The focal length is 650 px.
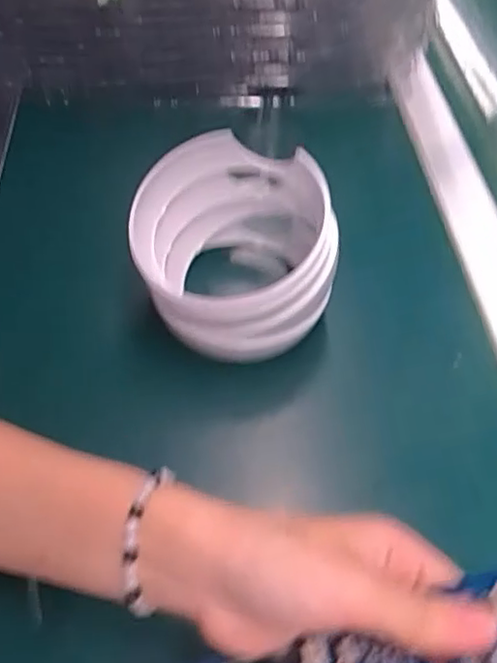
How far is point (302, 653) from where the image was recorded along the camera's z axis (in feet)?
0.82

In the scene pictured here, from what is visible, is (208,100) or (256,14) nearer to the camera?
(256,14)

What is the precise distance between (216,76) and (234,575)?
0.45 meters

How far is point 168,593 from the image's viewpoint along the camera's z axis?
0.26 meters

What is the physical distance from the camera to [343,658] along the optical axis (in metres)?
0.25

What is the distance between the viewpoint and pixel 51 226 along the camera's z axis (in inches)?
27.31

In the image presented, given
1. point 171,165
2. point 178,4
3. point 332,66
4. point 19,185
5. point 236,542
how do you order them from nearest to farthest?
point 236,542
point 171,165
point 178,4
point 332,66
point 19,185

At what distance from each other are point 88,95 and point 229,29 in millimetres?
135

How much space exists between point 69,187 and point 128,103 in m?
0.13

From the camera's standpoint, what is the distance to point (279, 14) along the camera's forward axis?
0.53 meters

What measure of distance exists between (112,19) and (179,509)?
1.397 ft

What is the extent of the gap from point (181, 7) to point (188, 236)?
212 millimetres

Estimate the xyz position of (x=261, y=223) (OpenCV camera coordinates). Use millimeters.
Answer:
(7, -77, 458)

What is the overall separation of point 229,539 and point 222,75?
43.8 cm

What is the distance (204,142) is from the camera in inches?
15.78

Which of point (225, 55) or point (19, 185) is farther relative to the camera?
point (19, 185)

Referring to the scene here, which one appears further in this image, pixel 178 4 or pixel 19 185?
pixel 19 185

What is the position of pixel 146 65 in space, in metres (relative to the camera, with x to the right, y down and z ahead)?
(-0.090, -0.232, 0.548)

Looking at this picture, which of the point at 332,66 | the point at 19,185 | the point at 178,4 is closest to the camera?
the point at 178,4

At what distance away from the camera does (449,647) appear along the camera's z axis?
0.23 m

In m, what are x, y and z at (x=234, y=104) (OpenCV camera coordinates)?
(-0.014, -0.207, 0.580)

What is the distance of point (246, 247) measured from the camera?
47.7cm

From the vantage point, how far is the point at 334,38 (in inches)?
21.61
